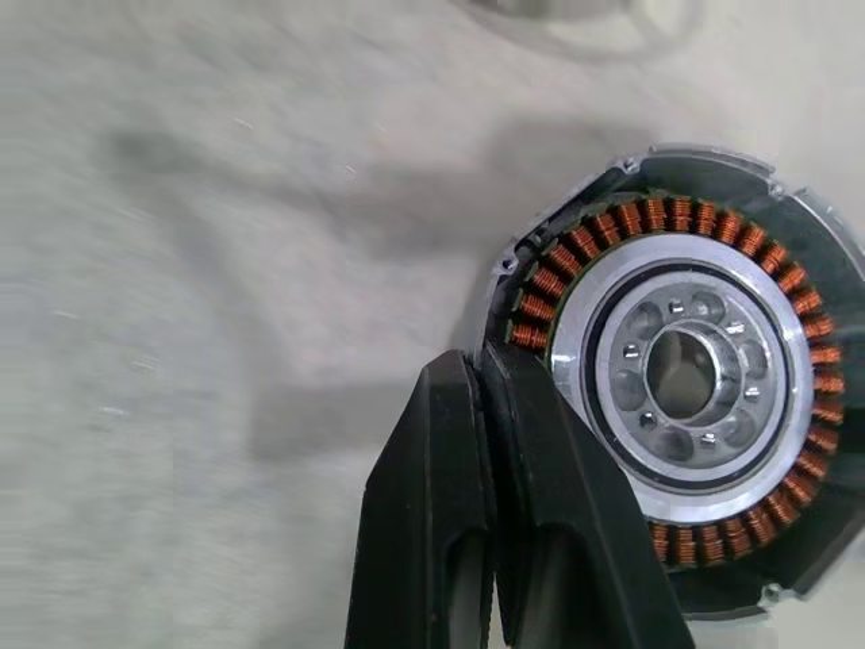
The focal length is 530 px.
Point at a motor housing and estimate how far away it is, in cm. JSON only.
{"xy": [676, 367], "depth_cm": 11.7}
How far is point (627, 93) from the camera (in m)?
0.17
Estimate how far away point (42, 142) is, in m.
0.12
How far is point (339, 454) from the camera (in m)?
0.12
